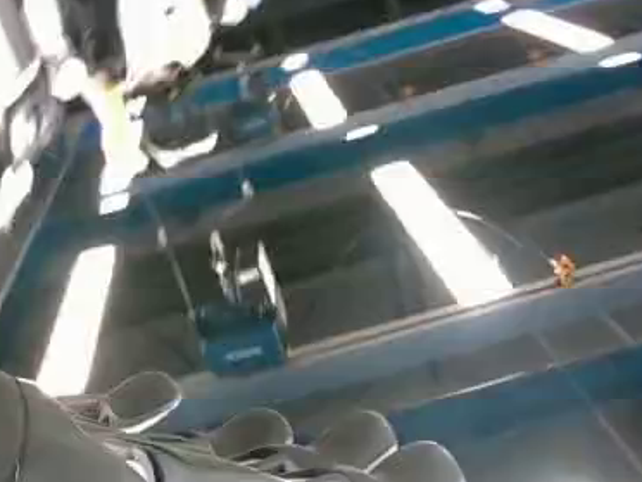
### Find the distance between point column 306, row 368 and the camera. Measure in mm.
2759 mm

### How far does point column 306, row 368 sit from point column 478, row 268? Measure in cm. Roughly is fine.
81 cm

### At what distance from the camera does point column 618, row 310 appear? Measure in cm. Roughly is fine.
281 cm

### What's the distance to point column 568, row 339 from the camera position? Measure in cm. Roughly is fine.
284 cm

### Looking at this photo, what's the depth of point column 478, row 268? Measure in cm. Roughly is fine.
302 cm

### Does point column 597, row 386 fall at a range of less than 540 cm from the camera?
Yes

